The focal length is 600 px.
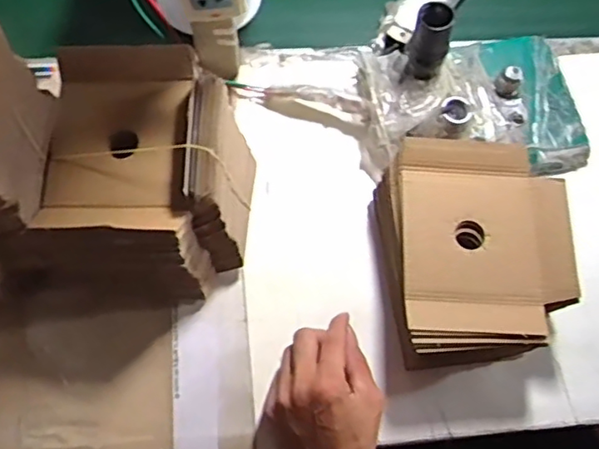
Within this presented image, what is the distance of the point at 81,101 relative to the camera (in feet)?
1.627

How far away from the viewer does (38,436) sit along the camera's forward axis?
0.507 meters

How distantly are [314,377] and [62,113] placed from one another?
0.973 ft

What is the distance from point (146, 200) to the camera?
471mm

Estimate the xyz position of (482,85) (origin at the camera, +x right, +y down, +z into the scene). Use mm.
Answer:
(194, -147, 635)

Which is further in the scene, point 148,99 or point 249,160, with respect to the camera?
point 249,160

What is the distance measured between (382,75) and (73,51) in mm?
301

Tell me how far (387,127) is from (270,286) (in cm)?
19.5

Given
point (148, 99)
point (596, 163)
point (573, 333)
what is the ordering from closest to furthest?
1. point (148, 99)
2. point (573, 333)
3. point (596, 163)

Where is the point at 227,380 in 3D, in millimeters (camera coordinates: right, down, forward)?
(-64, 139, 534)

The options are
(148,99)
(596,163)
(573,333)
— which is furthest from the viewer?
(596,163)

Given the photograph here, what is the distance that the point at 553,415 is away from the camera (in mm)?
542

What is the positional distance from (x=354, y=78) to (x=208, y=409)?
0.377 meters

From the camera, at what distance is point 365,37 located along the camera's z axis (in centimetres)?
70.3

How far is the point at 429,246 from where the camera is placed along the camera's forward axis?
20.35 inches

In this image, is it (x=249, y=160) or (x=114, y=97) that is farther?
(x=249, y=160)

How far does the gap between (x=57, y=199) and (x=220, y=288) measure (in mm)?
166

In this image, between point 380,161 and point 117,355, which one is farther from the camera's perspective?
point 380,161

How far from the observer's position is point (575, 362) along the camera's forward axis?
57.8cm

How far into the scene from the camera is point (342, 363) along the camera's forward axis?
49.0 centimetres

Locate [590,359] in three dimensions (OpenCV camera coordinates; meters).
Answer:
(0.277, 0.129, 0.573)

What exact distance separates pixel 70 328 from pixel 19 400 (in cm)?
7.2

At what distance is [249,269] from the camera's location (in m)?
0.570
